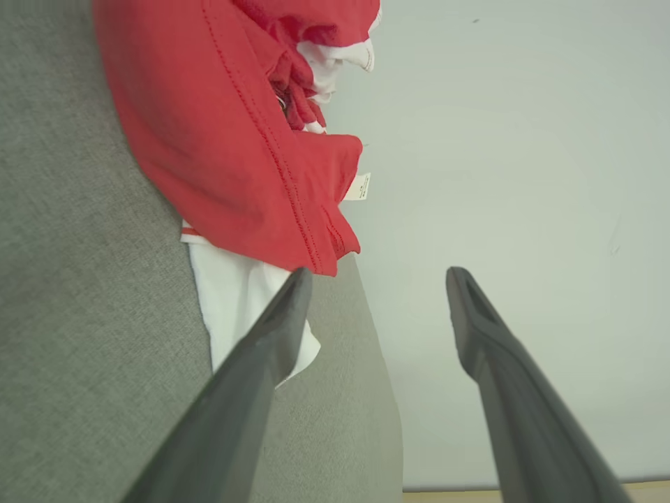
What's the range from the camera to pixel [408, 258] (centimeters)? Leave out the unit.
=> 68.5
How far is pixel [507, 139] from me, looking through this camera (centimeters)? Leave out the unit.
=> 53.4
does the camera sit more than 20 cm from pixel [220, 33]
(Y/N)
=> N
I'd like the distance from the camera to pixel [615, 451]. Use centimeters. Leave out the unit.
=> 84.7
